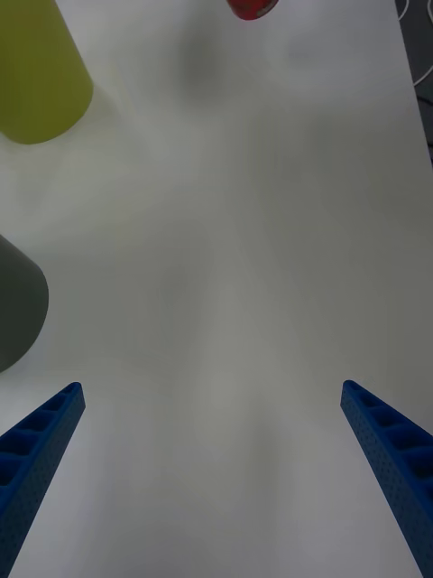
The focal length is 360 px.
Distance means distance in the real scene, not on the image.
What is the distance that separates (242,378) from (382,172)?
0.884 ft

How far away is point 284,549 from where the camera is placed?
0.291m

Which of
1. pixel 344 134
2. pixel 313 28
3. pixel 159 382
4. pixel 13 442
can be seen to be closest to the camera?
pixel 13 442

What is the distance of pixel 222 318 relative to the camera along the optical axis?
36.6 centimetres

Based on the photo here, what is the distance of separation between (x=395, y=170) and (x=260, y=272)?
186 mm

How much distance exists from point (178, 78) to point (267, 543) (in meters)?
0.558

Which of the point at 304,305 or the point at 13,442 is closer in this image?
the point at 13,442

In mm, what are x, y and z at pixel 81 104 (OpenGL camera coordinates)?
(-188, 262, -494)

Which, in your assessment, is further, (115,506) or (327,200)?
(327,200)

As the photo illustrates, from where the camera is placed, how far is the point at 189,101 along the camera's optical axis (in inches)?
18.80

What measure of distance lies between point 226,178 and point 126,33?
332 mm

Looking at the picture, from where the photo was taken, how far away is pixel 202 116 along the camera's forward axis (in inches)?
18.32

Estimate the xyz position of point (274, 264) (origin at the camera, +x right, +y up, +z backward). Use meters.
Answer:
(0.063, 0.028, -0.375)

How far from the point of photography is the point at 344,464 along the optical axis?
0.989ft

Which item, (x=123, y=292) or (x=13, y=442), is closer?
(x=13, y=442)

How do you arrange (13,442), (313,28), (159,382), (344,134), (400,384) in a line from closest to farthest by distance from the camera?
(13,442) → (400,384) → (159,382) → (344,134) → (313,28)

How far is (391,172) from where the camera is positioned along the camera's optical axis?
38.3cm

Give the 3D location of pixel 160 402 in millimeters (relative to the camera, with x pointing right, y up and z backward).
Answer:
(-55, -111, -352)

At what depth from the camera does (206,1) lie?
532 mm

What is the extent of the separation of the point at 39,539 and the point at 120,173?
0.411 metres

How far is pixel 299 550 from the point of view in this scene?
0.947 feet

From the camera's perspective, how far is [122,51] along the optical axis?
0.538 metres

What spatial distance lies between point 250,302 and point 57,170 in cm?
33.1
